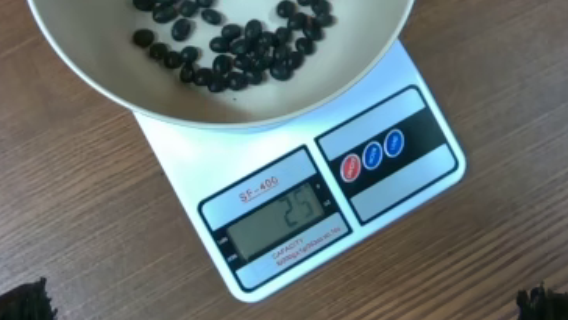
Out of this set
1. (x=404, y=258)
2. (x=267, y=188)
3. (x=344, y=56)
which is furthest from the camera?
(x=404, y=258)

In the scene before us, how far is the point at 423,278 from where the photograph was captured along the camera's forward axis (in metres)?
0.298

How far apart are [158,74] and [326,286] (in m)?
0.151

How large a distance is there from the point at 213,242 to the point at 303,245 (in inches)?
1.93

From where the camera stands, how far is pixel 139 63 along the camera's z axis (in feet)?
0.850

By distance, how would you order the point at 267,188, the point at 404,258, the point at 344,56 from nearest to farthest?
the point at 344,56, the point at 267,188, the point at 404,258

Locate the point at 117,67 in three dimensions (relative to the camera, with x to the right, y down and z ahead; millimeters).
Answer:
(-81, -45, 247)

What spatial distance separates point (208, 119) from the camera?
0.249m

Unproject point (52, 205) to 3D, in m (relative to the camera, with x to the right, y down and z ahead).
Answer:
(-0.132, 0.025, 0.293)

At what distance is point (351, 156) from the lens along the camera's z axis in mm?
284

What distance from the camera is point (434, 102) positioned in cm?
29.0

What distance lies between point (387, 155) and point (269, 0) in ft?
0.354

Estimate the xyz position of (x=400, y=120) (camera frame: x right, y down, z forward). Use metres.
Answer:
(0.066, -0.022, 0.287)

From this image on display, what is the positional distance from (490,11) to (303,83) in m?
0.149

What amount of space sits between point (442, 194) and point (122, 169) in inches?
7.47

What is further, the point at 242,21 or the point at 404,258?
the point at 404,258

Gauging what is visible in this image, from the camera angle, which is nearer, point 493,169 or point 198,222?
point 198,222

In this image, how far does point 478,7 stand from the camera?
0.320 meters

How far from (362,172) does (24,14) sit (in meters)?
0.223

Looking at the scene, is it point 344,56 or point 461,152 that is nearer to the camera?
point 344,56

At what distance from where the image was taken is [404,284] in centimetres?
29.7

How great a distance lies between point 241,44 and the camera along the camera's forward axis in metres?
0.262

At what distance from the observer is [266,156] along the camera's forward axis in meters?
0.279
